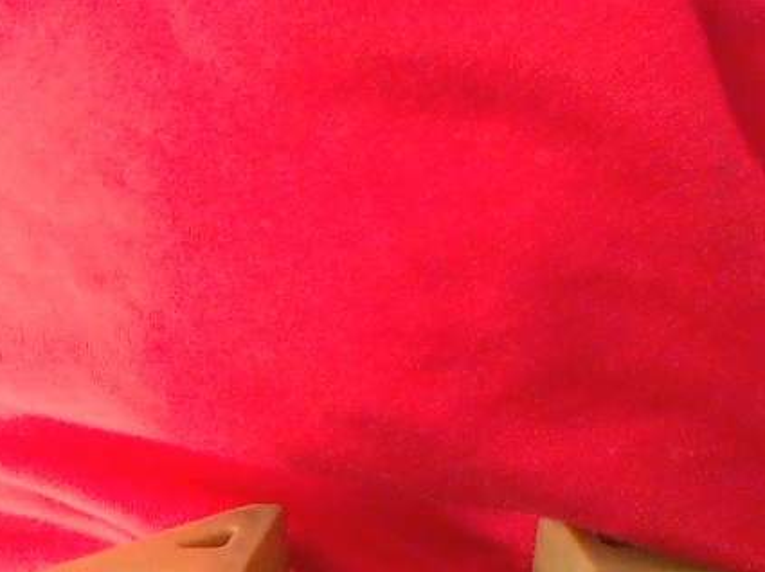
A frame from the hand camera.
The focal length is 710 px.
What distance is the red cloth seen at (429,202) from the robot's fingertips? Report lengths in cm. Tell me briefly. Something like 4.6 centimetres.
